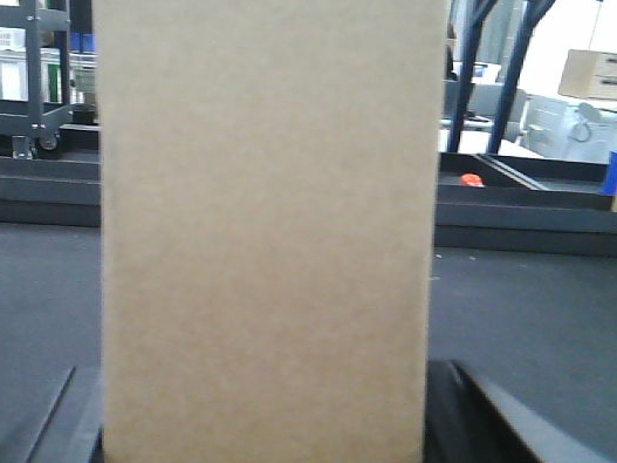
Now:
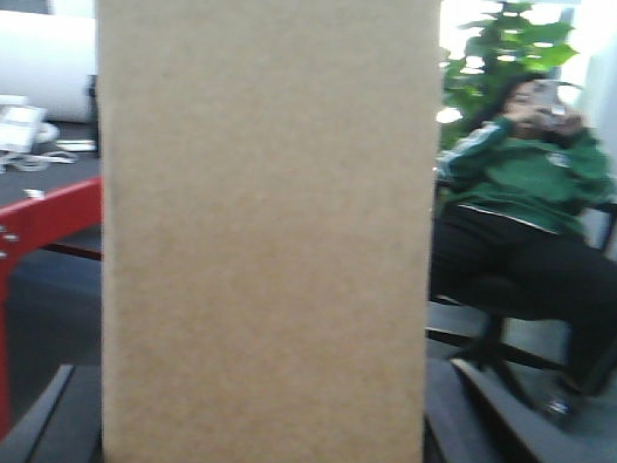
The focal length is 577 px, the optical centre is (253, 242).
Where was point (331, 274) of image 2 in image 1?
[332, 273]
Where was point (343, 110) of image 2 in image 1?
[344, 111]
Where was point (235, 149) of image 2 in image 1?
[237, 149]
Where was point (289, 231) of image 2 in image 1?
[290, 230]
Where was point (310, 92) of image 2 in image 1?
[312, 92]
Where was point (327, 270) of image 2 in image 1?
[328, 269]
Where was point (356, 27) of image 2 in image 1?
[357, 29]
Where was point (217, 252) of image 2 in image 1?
[218, 251]
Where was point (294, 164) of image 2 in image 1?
[295, 164]
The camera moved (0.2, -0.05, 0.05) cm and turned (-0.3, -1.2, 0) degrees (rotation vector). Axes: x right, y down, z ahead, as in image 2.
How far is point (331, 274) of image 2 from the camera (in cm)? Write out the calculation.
Same point in image 1: (332, 273)
Lens distortion: small
With the camera's turn undone = (332, 273) rotated by (0.3, 1.2, 0) degrees = (344, 270)
Parallax in x = 344 - 331 = 13 px
Pixels from centre = 344 - 253 = 91 px
Depth = (focal length × move right - pixels from centre × move ahead) / parallax = (577 × 0.2 - 91 × 0.05) / 13 = (115.4 - 4.55) / 13 = 110.85 / 13 = 8.5 cm
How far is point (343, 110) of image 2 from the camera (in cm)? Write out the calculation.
Same point in image 1: (344, 111)
Lens distortion: small
With the camera's turn undone = (344, 111) rotated by (0.3, 1.2, 0) degrees = (357, 107)
Parallax in x = 357 - 343 = 14 px
Pixels from centre = 357 - 253 = 104 px
Depth = (focal length × move right - pixels from centre × move ahead) / parallax = (577 × 0.2 - 104 × 0.05) / 14 = (115.4 - 5.2) / 14 = 110.2 / 14 = 7.9 cm
